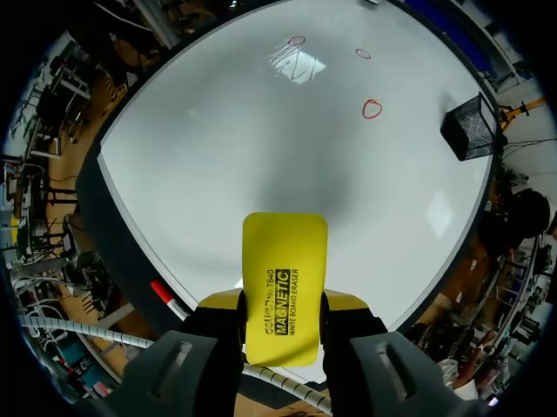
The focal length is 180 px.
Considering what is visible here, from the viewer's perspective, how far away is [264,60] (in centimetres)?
19.4

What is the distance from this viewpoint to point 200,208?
0.654 feet

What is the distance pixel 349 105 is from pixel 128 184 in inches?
12.99

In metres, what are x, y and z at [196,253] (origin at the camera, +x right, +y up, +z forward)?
(-0.105, -0.049, 0.201)

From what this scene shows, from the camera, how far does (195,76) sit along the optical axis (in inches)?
7.68

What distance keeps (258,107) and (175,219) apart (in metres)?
0.171

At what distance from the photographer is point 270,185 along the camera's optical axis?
7.81 inches

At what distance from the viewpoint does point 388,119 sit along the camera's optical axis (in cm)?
19.5

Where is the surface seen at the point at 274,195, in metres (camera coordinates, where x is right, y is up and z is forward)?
(-0.009, 0.019, 0.199)

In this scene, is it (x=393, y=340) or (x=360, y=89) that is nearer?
(x=393, y=340)

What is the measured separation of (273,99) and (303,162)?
90 mm

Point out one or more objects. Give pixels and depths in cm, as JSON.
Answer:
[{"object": "yellow eraser", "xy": [285, 277], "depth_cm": 9.3}]

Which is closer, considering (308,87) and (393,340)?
(393,340)

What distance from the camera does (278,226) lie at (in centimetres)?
9.6

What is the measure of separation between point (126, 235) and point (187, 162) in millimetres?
156

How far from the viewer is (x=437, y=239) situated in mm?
198

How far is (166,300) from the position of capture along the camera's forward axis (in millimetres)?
198
